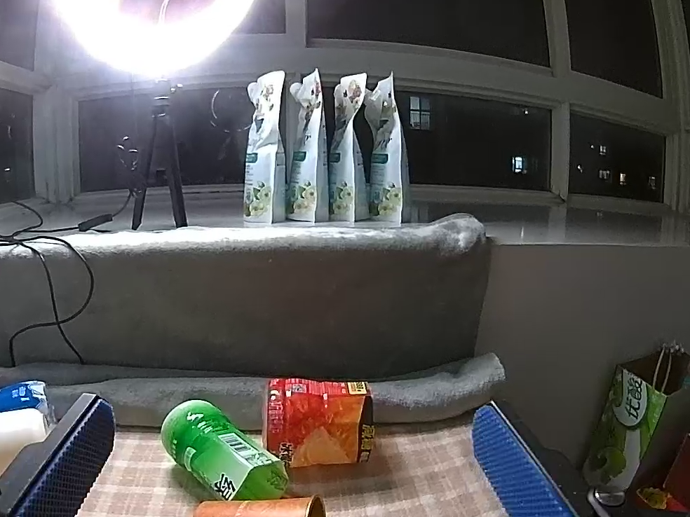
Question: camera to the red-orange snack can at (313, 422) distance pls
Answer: 35.7 centimetres

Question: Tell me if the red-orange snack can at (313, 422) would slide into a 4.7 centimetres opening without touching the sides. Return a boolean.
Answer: false

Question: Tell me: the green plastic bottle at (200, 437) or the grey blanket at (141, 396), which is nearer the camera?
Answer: the green plastic bottle

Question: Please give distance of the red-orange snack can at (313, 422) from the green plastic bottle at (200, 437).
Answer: 9.8 centimetres

